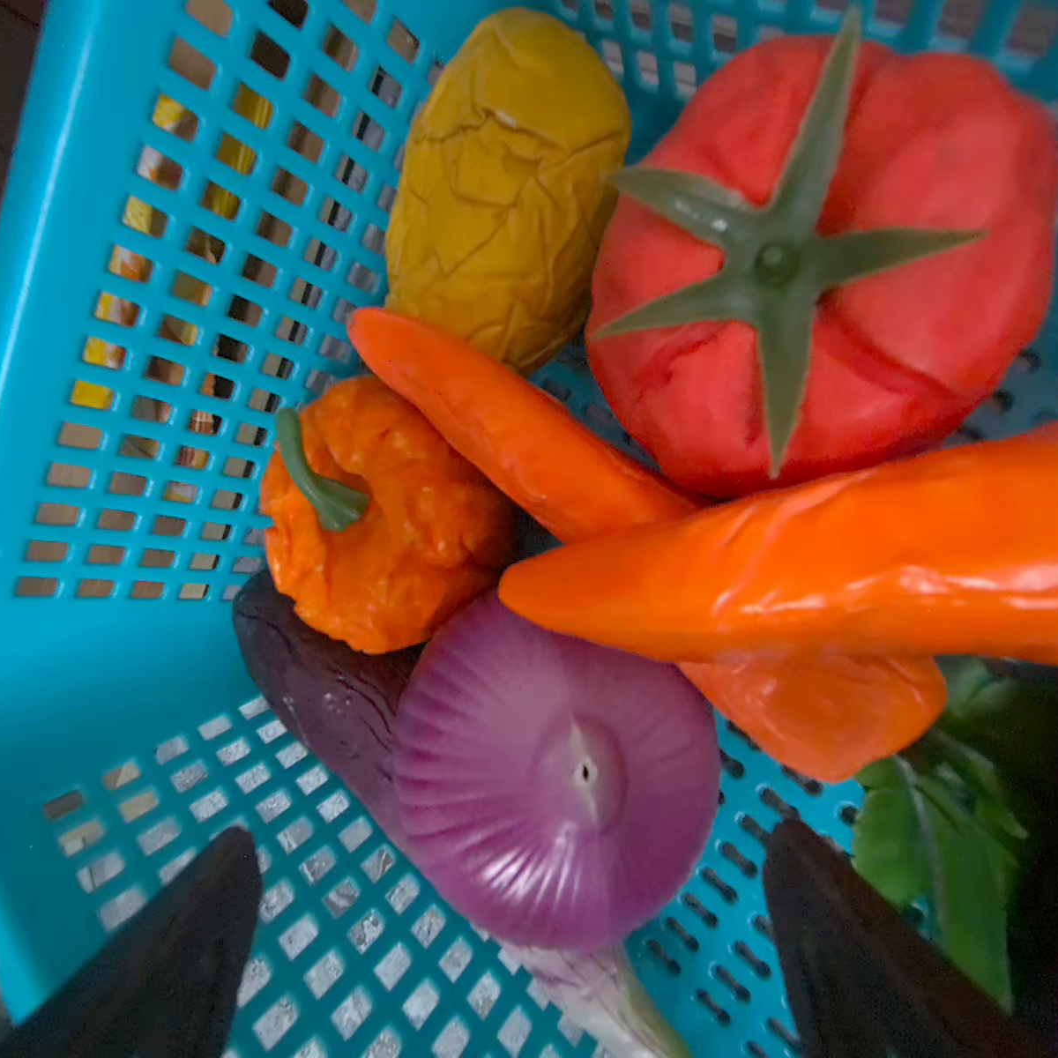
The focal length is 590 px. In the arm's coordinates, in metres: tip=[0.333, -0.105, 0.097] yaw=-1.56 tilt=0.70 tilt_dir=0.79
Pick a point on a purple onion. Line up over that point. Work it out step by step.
Purple onion: at (553, 778)
Spot straight below the gripper: (566, 793)
Error right in the picture ≈ -0.003 m
Error up in the picture ≈ 0.002 m
Picture right, in the arm's axes = (cos(yaw), sin(yaw)) = (cos(-1.56), sin(-1.56)) = (0.011, -1.000)
Picture up, in the arm's axes = (-sin(yaw), cos(yaw)) = (1.000, 0.011)
Move = error right × picture right + error up × picture up = -0.003 × (0.011, -1.000) + 0.002 × (1.000, 0.011) = (0.002, 0.003) m
Goal = tip + move = (0.333, -0.105) + (0.002, 0.003) = (0.335, -0.102) m
Distance to move = √(0.002² + 0.003²) = 0.004 m
Lined up already (within 0.02 m)? 0.004 < 0.02, so yes
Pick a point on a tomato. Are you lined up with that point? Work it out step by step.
Tomato: at (828, 265)
Spot straight below the gripper: (566, 793)
Error right in the picture ≈ 0.046 m
Error up in the picture ≈ 0.085 m
Picture right, in the arm's axes = (cos(yaw), sin(yaw)) = (cos(-1.56), sin(-1.56)) = (0.011, -1.000)
Picture up, in the arm's axes = (-sin(yaw), cos(yaw)) = (1.000, 0.011)
Move = error right × picture right + error up × picture up = 0.046 × (0.011, -1.000) + 0.085 × (1.000, 0.011) = (0.086, -0.045) m
Goal = tip + move = (0.333, -0.105) + (0.086, -0.045) = (0.419, -0.150) m
Distance to move = √(0.086² + (-0.045)²) = 0.097 m
Lined up (within 0.02 m)? 0.097 ≥ 0.02, so no
